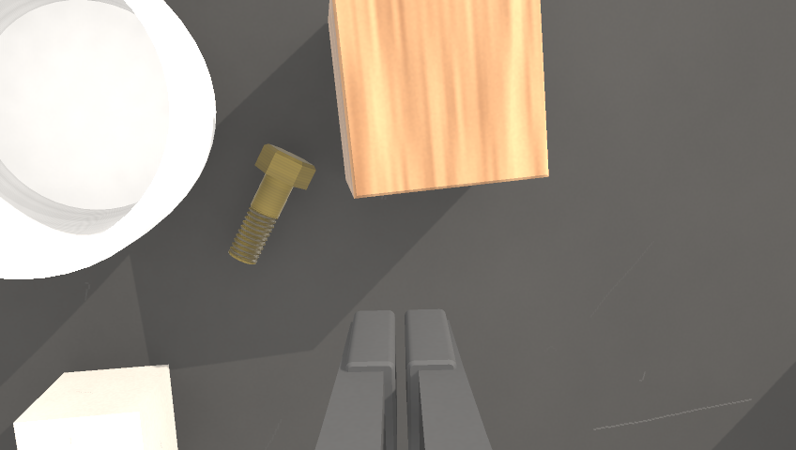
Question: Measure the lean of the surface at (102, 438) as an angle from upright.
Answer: 90 deg

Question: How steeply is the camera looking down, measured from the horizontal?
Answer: 78 deg

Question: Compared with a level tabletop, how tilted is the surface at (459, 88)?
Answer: 0 deg

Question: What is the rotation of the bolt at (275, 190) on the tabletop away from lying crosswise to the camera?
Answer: 63 deg

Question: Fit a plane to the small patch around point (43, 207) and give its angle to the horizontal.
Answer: 81 deg

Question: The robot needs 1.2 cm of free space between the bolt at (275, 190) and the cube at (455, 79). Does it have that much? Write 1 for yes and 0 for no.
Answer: 0

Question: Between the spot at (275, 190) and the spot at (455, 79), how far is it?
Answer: 5.6 cm

